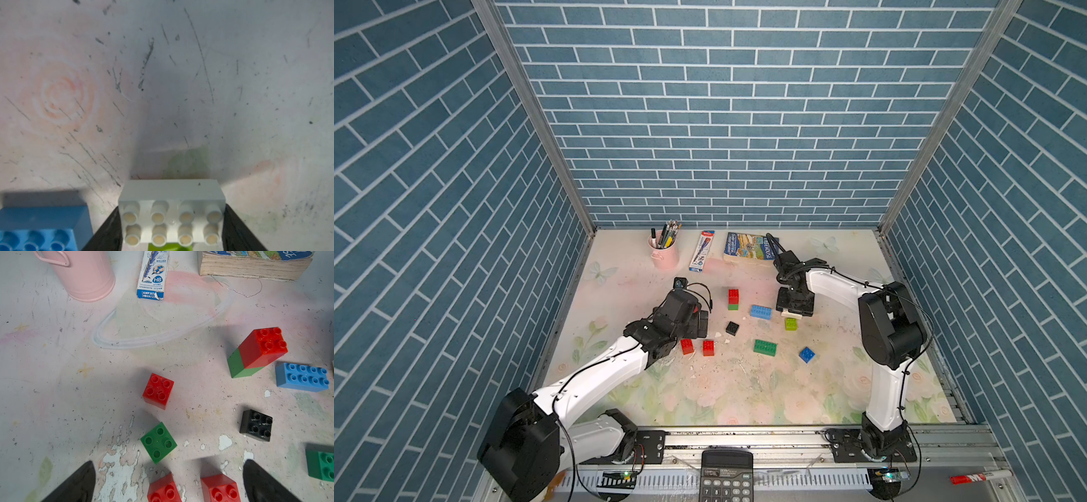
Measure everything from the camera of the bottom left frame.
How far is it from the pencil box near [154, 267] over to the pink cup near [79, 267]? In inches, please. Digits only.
5.1
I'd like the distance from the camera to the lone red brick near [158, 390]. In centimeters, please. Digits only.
19.0
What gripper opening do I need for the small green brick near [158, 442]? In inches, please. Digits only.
1.2
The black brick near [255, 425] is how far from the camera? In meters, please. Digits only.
0.203
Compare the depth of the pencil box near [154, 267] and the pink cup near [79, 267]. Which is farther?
pencil box
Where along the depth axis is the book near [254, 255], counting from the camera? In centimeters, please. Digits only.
27.2
